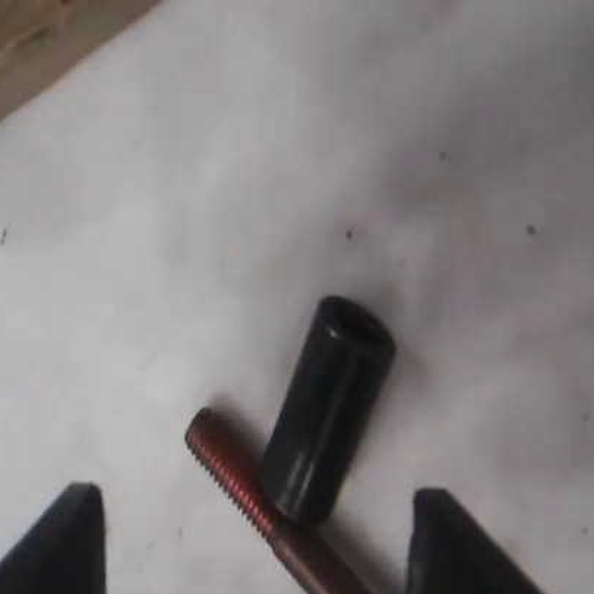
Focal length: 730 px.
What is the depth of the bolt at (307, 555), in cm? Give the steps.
Real span ≈ 1.0 cm
Endpoints: (288, 571), (324, 542)
Span in pixels = sqrt((324 - 288)^2 + (571 - 542)^2) = 46 px
Depth = focal length * real span / span in pixels = 730 * 1.0 / 46 = 15.9 cm
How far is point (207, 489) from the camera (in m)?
0.19
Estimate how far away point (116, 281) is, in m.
0.17
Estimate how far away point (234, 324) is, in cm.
16.4
